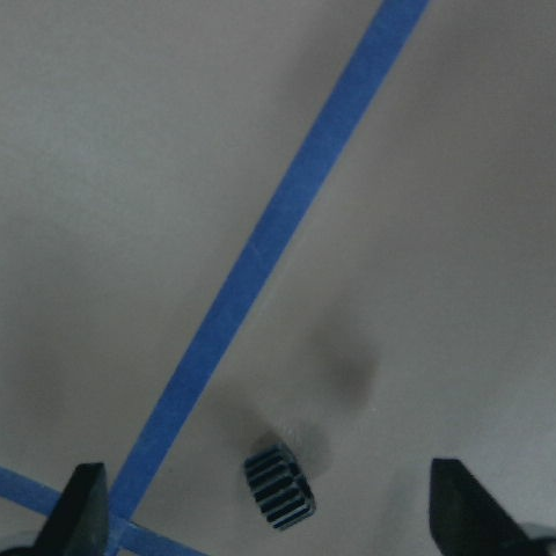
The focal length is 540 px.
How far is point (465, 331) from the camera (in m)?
0.154
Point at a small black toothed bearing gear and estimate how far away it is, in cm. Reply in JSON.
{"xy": [278, 483], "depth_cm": 15.7}
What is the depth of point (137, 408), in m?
0.158
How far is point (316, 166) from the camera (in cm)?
14.1
